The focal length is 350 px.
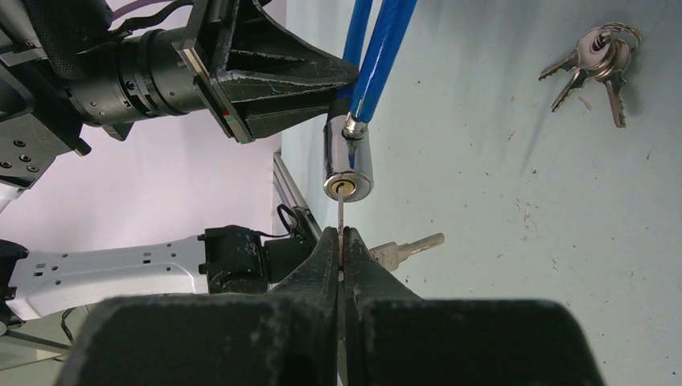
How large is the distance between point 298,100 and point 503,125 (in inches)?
4.73

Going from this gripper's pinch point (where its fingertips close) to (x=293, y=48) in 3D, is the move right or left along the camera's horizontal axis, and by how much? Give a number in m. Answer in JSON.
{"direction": "left", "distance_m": 0.032}

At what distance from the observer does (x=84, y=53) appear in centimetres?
22.0

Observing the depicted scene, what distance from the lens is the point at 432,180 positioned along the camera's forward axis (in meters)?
0.23

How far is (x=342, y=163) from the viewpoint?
0.540 feet

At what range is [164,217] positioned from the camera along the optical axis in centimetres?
72.9

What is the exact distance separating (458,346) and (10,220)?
855 mm

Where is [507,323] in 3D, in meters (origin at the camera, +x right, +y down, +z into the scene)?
(0.016, 0.012, 0.033)

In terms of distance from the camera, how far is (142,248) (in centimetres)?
42.3

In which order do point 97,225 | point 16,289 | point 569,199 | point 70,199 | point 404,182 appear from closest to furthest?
1. point 569,199
2. point 404,182
3. point 16,289
4. point 70,199
5. point 97,225

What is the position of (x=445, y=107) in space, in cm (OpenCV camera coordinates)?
(6.3, -5.4, 21.4)

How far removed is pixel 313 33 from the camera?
17.51 inches

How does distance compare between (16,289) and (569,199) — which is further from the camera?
(16,289)

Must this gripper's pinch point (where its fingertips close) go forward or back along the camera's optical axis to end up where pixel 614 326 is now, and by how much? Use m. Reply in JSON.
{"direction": "back", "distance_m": 0.018}

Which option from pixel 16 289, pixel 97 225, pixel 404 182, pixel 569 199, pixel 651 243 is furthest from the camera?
pixel 97 225

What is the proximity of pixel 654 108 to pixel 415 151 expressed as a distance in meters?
0.14

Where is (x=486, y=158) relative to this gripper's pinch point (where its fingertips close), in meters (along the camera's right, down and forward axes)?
(0.078, -0.036, 0.037)

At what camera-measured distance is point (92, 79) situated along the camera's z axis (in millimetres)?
228

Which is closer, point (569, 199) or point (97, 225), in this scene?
point (569, 199)

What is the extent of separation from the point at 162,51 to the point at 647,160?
25.8 cm

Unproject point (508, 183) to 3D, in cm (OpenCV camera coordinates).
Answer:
(8.3, -0.5, 17.3)

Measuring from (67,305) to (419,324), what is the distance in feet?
1.60

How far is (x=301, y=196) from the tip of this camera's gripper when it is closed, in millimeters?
415

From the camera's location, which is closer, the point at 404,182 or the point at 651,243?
the point at 651,243

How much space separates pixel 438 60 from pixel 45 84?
0.26 m

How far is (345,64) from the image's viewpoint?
21.0 centimetres

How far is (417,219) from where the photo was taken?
0.830ft
